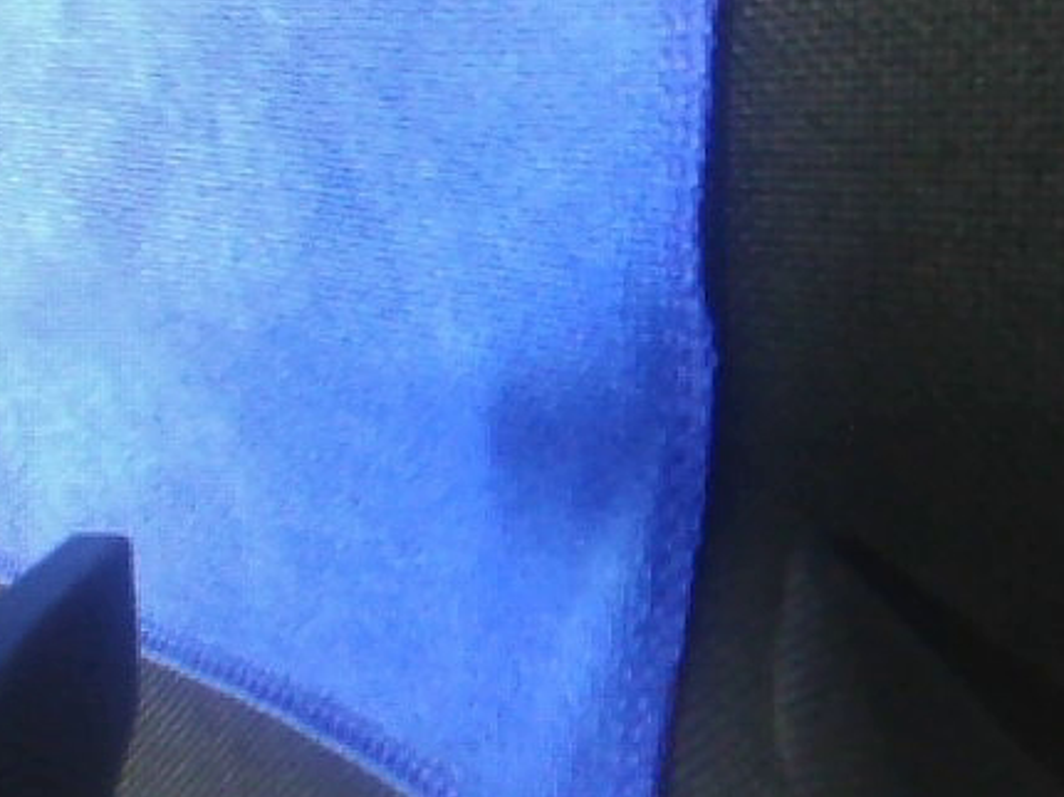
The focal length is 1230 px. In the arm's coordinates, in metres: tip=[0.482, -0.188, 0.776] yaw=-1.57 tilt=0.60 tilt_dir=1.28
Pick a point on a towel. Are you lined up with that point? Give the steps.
Towel: pixel (186, 147)
Where the gripper would land if lowered straight down: (602, 523)
Offset right in the image ≈ -0.069 m
Offset up in the image ≈ 0.041 m
Image right, in the arm's axes = (cos(yaw), sin(yaw)) = (cos(-1.57), sin(-1.57)) = (0.001, -1.000)
Image up, in the arm's axes = (-sin(yaw), cos(yaw)) = (1.000, 0.001)
Move = offset right * image right + offset up * image up = -0.069 * (0.001, -1.000) + 0.041 * (1.000, 0.001) = (0.041, 0.069) m
Goal = tip + move = (0.482, -0.188) + (0.041, 0.069) = (0.523, -0.119) m
Length of the move = sqrt(0.041^2 + 0.069^2) = 0.080 m
Lined up (within 0.02 m)? 0.080 >= 0.02, so no
